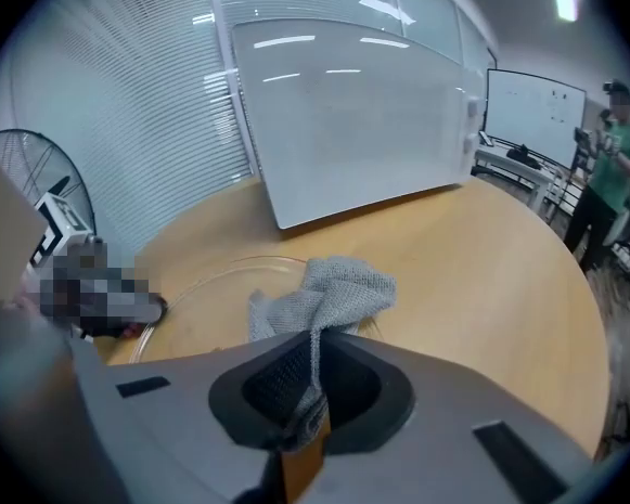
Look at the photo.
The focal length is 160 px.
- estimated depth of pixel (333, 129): 15.9 centimeters
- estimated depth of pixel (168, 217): 59.1 centimeters
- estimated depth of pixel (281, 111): 13.2 centimeters
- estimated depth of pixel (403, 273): 16.0 centimeters
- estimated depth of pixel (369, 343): 8.4 centimeters
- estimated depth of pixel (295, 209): 20.4 centimeters
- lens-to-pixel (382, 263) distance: 17.5 centimeters
